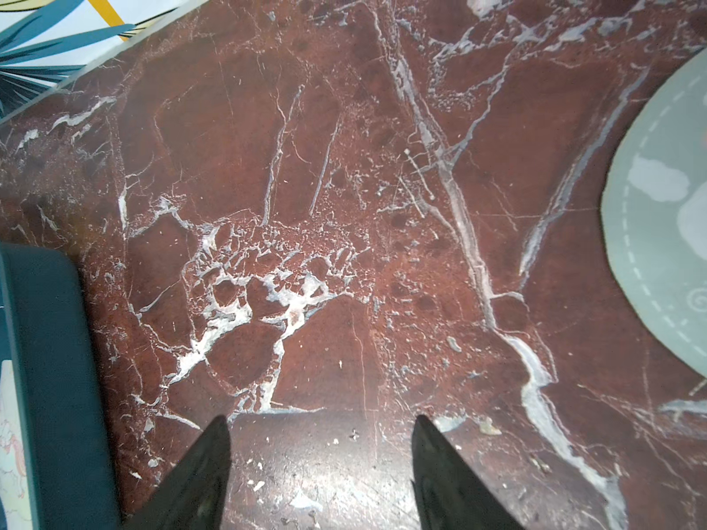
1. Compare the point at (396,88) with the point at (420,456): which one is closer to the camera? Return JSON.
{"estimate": "point at (420,456)"}
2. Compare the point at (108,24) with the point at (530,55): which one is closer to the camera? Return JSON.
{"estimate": "point at (530,55)"}
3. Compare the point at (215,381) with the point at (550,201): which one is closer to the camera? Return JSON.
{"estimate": "point at (550,201)"}
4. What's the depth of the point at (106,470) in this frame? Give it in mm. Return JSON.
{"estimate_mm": 258}
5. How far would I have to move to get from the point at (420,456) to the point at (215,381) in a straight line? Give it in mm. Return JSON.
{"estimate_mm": 207}
